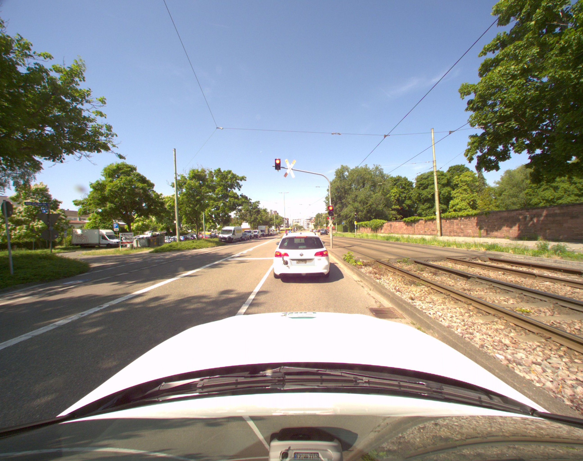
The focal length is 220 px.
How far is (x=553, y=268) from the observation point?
674 cm

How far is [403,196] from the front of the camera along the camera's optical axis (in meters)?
77.6

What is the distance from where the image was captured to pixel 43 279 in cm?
839

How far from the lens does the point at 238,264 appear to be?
10195 millimetres

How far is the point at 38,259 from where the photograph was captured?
10.3 metres

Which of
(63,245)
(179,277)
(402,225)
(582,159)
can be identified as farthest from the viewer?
(63,245)

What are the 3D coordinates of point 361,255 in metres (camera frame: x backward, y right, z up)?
(-10.91, 3.30, -1.30)

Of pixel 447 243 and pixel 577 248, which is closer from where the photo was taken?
pixel 577 248

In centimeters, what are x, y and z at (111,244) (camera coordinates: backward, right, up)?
(-3588, -3032, -252)

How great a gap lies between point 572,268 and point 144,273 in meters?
14.4

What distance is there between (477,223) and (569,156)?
8.45m

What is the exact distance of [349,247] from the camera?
16252 mm

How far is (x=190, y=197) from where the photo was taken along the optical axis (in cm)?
2726

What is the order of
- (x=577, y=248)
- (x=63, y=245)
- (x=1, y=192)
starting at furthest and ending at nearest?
1. (x=63, y=245)
2. (x=1, y=192)
3. (x=577, y=248)

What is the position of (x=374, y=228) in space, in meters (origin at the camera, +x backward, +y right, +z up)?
(-41.45, 15.06, 0.20)

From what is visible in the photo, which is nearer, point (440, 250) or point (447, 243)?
point (440, 250)

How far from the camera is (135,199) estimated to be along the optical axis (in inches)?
892

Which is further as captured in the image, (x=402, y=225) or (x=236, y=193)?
(x=236, y=193)

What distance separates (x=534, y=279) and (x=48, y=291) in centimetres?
1392

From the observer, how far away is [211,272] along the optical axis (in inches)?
326

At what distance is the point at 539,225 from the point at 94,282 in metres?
22.7

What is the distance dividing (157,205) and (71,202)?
7656 mm

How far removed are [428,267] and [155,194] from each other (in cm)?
2722
